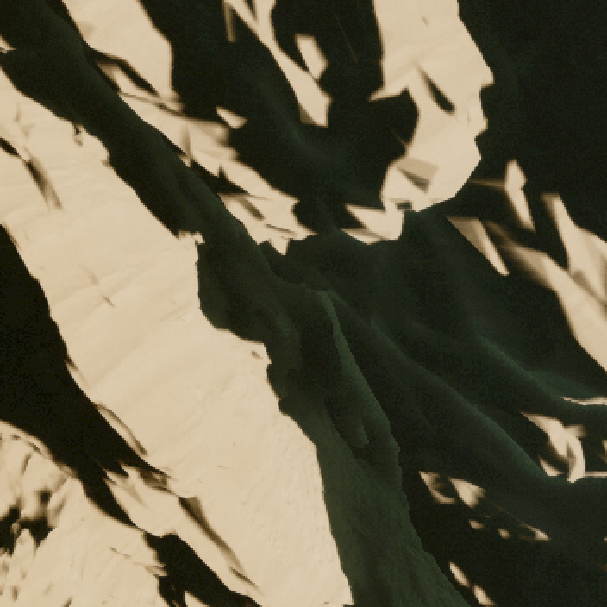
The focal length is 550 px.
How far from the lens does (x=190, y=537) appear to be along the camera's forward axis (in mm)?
14042

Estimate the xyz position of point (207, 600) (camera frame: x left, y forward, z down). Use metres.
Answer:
(2.78, 15.70, 8.22)

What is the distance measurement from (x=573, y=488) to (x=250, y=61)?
751 inches

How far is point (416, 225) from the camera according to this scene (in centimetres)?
1586

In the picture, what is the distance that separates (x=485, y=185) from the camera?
1421 cm

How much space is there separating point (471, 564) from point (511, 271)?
9513 millimetres

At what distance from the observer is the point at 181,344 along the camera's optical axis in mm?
13652

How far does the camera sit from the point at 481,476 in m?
21.6

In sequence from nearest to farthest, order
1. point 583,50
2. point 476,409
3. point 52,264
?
point 52,264
point 583,50
point 476,409

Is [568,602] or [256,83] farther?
[568,602]

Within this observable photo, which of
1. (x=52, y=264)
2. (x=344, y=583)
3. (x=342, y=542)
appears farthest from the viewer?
(x=342, y=542)

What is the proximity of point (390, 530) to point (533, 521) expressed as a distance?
18.9 ft

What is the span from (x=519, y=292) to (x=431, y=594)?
13.9 metres

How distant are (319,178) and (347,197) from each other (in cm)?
85

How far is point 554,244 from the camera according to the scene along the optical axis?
46.6 feet

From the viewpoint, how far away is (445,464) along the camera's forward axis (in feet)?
69.7

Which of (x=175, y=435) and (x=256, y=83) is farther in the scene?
(x=175, y=435)

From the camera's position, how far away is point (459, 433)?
2167 cm

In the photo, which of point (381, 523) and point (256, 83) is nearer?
point (256, 83)

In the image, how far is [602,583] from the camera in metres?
17.9

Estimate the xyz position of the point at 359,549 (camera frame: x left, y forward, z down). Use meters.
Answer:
(-1.69, 19.90, 8.25)

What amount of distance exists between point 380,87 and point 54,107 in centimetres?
726

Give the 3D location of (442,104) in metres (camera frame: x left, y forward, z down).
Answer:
(-2.62, 11.13, -3.93)
